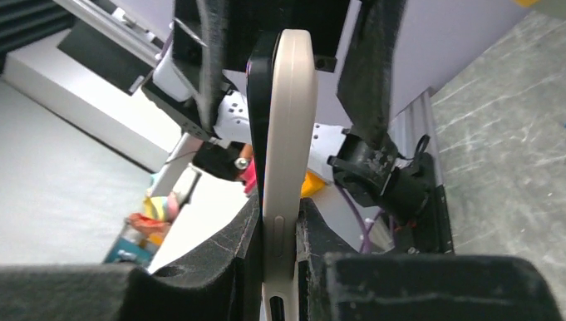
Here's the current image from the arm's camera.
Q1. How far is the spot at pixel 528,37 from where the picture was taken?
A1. 523 millimetres.

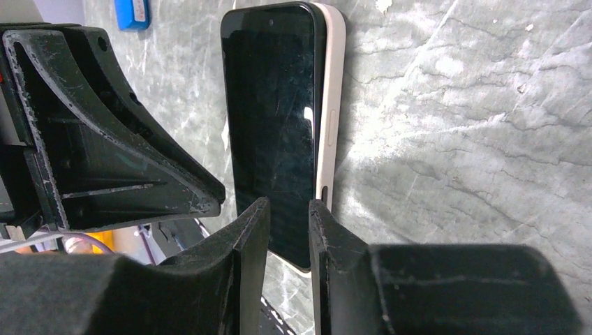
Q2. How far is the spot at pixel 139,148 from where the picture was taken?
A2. 158 millimetres.

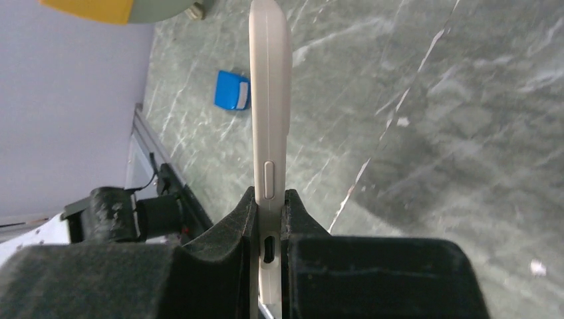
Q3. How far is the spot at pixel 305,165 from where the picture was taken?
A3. 276 millimetres.

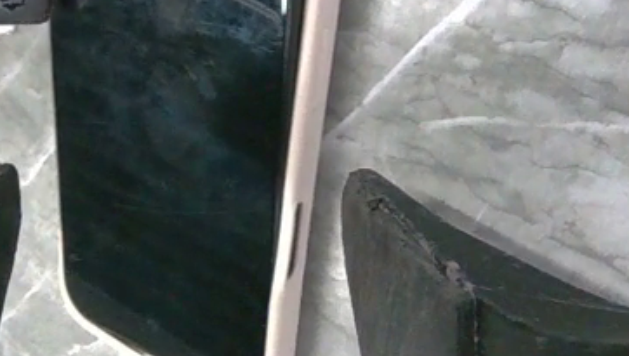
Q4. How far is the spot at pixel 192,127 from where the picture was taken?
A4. 168 millimetres.

